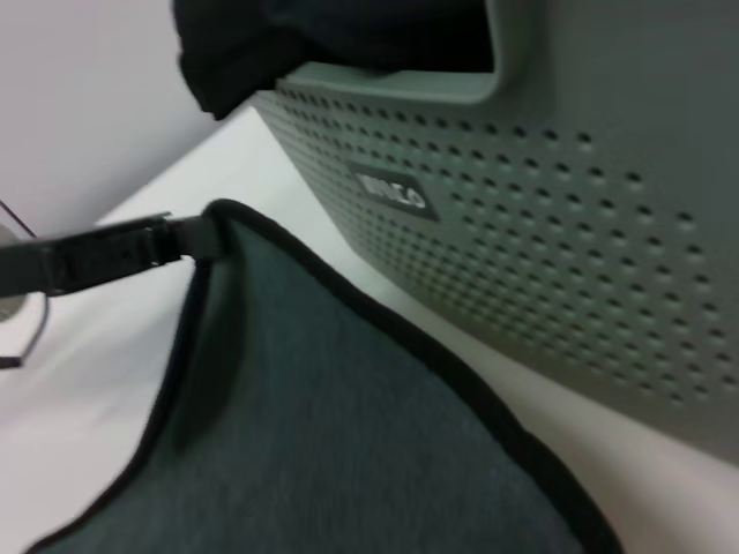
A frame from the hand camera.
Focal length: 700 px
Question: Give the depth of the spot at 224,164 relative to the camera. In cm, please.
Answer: 71.1 cm

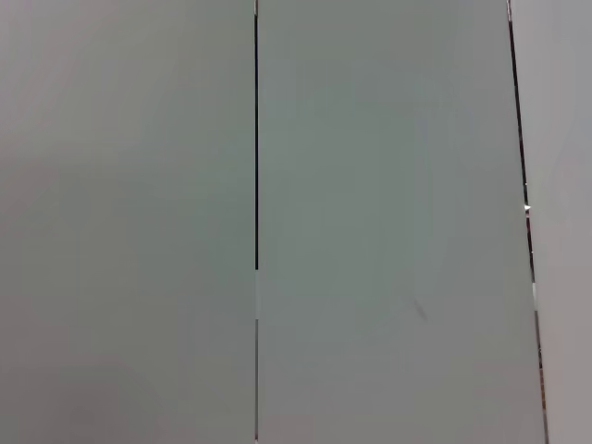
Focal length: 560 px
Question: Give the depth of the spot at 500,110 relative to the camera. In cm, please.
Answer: 81.4 cm

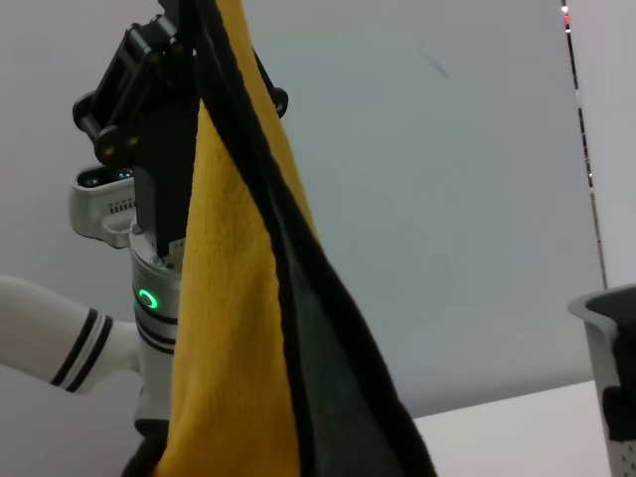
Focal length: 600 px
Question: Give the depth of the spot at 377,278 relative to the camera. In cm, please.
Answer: 74.8 cm

